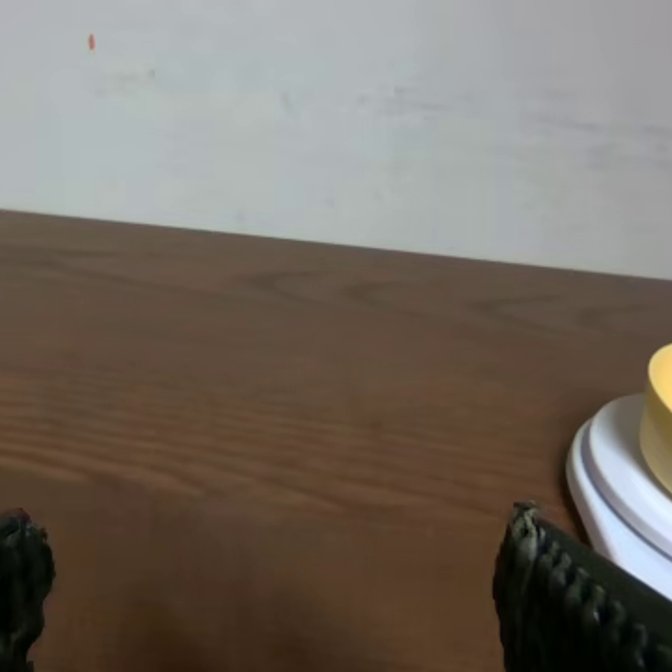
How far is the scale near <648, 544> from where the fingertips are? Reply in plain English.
Right now, the scale near <648, 544> is 26.5 centimetres from the gripper tips.
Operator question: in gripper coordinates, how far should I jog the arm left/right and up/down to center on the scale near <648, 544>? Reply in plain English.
To line the gripper up with the scale near <648, 544> in its own frame, it should move 17.5 centimetres right and 14.0 centimetres down.
